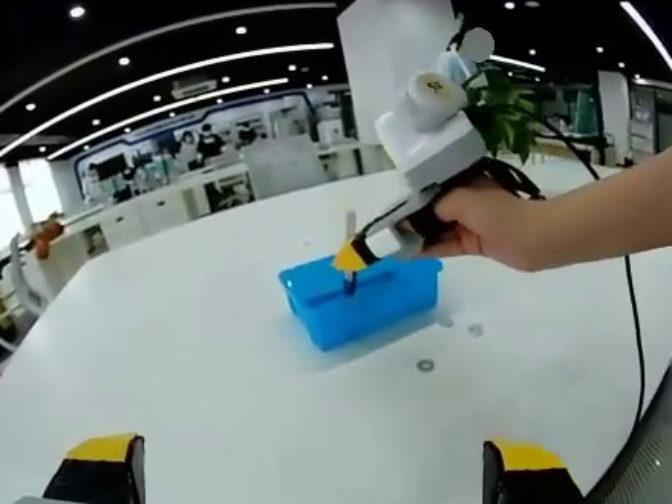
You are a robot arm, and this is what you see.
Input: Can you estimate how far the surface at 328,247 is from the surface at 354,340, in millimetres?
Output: 281
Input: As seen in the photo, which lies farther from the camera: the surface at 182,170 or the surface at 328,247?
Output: surface at 182,170
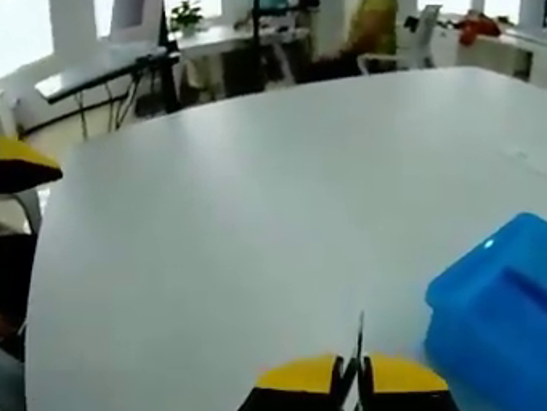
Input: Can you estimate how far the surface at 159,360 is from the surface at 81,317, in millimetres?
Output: 86
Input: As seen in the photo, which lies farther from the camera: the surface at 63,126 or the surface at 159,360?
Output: surface at 63,126
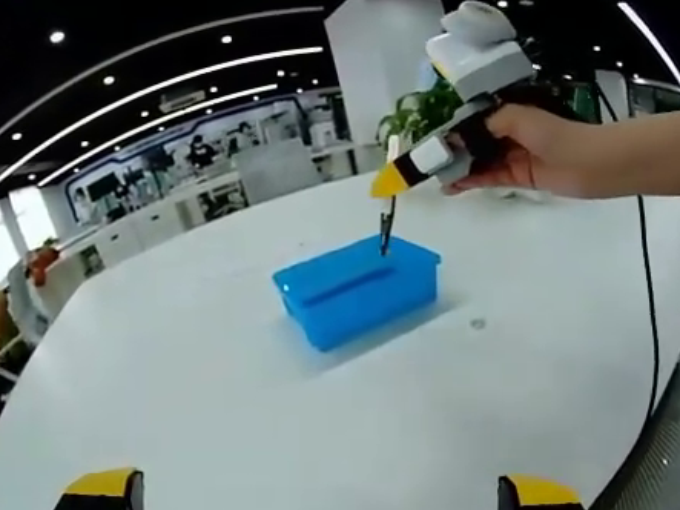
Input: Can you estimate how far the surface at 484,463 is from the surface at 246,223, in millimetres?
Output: 846
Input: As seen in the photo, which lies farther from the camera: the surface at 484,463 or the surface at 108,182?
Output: surface at 108,182
